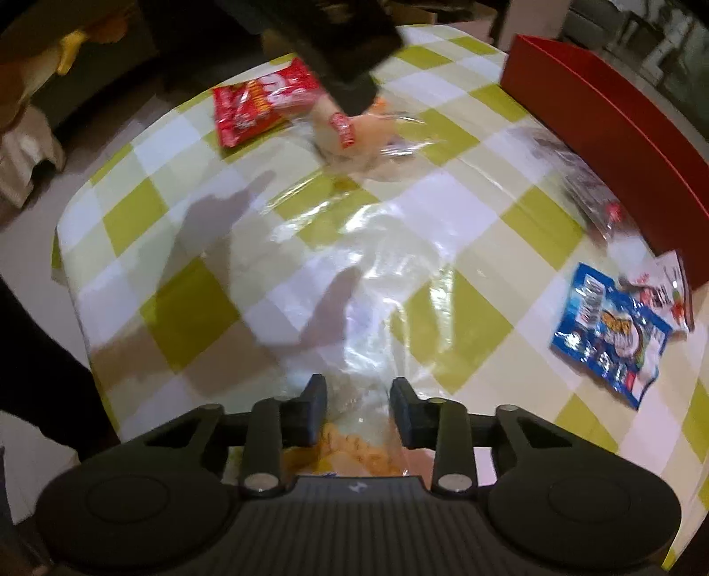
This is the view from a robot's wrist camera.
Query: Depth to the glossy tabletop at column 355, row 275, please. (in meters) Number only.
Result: 0.186
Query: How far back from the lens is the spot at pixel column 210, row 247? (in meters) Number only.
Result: 0.195
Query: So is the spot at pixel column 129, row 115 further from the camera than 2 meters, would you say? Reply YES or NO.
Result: NO
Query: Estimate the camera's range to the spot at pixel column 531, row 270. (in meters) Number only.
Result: 0.188
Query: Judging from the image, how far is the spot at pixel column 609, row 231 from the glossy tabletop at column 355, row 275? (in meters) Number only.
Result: 0.187
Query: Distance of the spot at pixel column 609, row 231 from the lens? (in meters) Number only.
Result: 0.183
